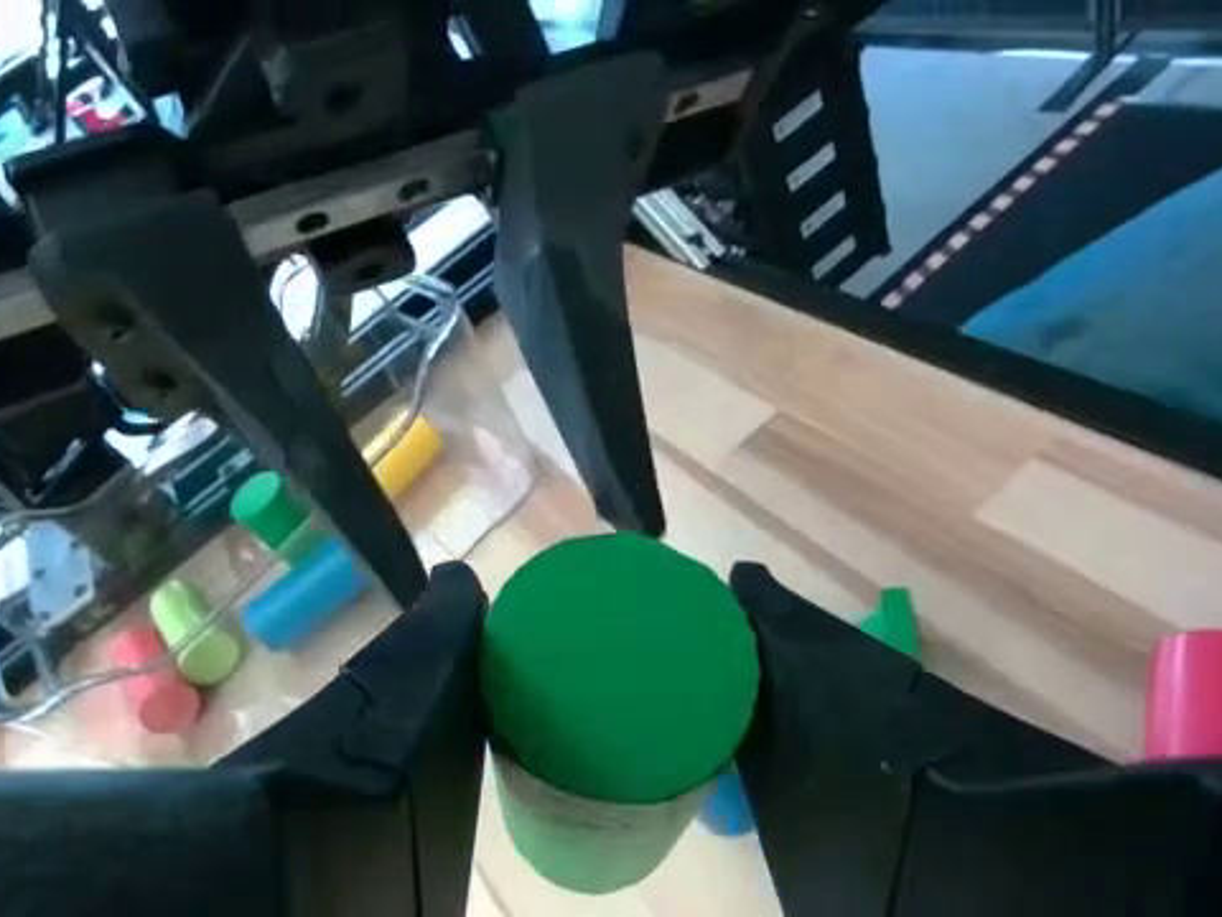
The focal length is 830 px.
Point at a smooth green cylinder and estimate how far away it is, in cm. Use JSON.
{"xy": [212, 658], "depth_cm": 41.6}
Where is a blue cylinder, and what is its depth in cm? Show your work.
Location: (319, 587)
Opposite edges: (284, 576), (324, 626)
Size in pixels = sqrt((324 - 284)^2 + (626 - 576)^2) = 64 px
Real size ≈ 3.1 cm
Distance from the camera = focal length * real size / size in pixels = 830 * 3.1 / 64 = 40.2 cm
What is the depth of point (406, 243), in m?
0.175
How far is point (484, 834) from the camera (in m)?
0.303
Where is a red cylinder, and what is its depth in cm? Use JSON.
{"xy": [1218, 683], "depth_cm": 20.7}
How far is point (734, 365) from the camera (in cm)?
40.9
